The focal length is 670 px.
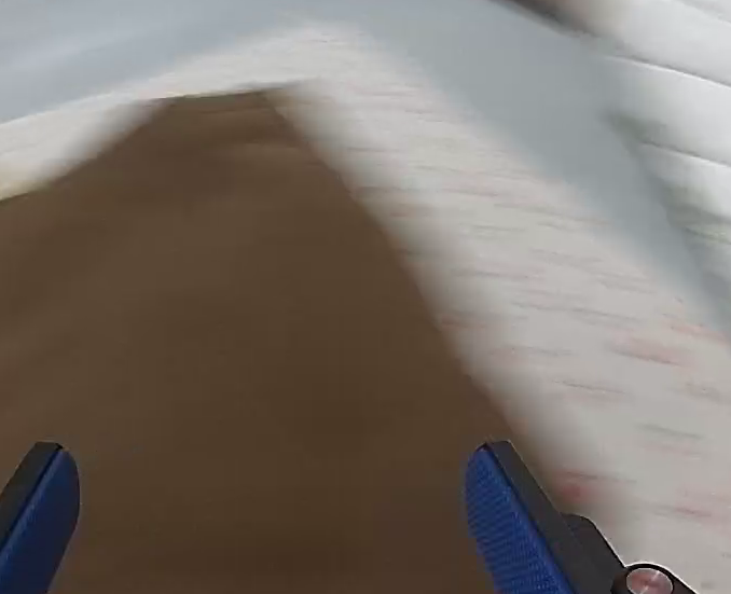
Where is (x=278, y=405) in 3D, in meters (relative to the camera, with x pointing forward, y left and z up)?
(0.234, 0.030, -0.039)

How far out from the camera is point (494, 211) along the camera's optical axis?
0.359 meters

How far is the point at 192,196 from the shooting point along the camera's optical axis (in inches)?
13.16

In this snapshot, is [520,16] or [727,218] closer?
[727,218]

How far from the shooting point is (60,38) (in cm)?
74.7

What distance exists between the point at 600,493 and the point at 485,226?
171mm

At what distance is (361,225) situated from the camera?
1.004 ft

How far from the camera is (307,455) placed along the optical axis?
217mm

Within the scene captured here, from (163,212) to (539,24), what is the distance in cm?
42.1

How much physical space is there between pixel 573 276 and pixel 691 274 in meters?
0.062

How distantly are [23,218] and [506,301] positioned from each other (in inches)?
10.49

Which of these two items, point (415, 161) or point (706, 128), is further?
point (415, 161)

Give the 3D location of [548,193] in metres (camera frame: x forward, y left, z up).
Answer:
(0.366, -0.105, 0.058)

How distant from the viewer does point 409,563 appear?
18.2cm

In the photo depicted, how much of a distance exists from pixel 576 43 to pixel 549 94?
0.112 metres

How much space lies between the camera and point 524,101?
1.496 feet

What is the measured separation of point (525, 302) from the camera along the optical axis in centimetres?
30.1

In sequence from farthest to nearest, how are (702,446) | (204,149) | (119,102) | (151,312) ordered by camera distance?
(119,102) > (204,149) > (151,312) > (702,446)

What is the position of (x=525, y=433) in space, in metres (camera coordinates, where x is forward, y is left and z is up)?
(0.241, -0.061, -0.051)

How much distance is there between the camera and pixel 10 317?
284 mm

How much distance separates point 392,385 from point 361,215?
4.07 inches

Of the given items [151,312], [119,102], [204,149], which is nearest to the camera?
[151,312]

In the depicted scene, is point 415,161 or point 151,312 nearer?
point 151,312
